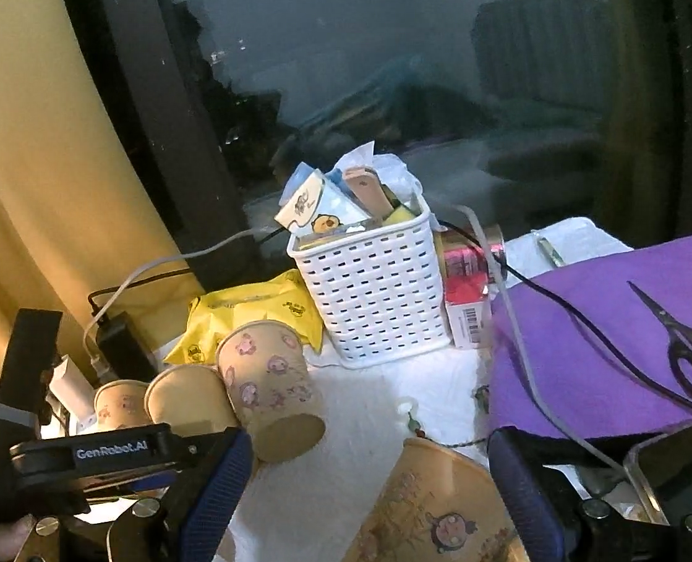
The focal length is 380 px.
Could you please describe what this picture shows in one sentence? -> A two-jawed gripper reaches over a white-covered surface by a dark window, with printed paper cups, a filled white basket, a yellow packet, cables and a purple cloth with scissors on it.
What distance is the upside-down printed cup at pixel (425, 541) from the camera at? -> That's 12.3 cm.
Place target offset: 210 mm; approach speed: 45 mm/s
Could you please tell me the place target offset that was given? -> The place target offset is 210 mm.
What's the camera's distance to the yellow bag at pixel (246, 310)? -> Around 31.4 cm.
Estimate depth: the purple cloth at pixel (622, 344). -> It's 19.6 cm away.
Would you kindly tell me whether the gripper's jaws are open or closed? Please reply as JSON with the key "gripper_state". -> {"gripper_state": "open"}
